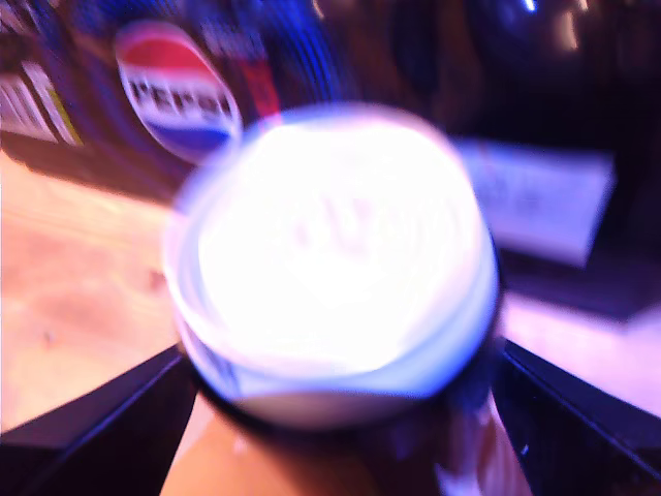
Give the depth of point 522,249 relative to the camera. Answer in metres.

0.171m

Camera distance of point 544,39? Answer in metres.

0.121m

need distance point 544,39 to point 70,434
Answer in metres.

0.137m

